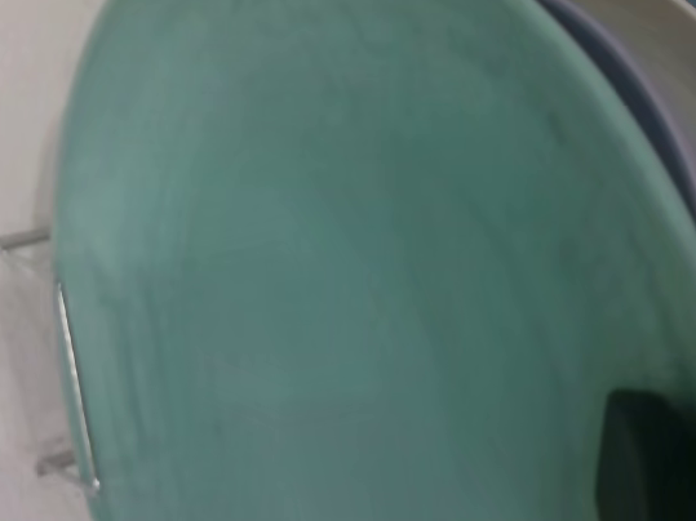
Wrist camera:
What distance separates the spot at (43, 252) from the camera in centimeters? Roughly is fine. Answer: 30
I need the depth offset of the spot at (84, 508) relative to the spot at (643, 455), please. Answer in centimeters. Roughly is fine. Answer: 21
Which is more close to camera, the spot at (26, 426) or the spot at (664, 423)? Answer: spot at (664, 423)
